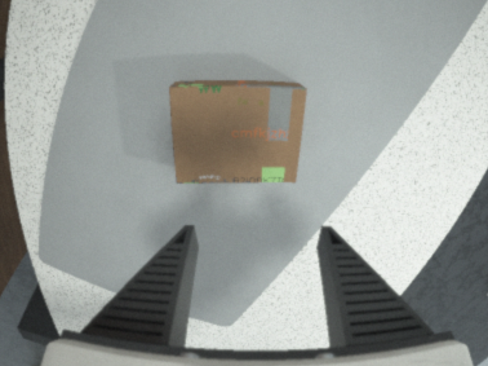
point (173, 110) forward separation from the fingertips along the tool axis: 4 inches
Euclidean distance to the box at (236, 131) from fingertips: 4 inches
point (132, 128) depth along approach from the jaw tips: 5 inches
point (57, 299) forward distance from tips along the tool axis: 3 inches
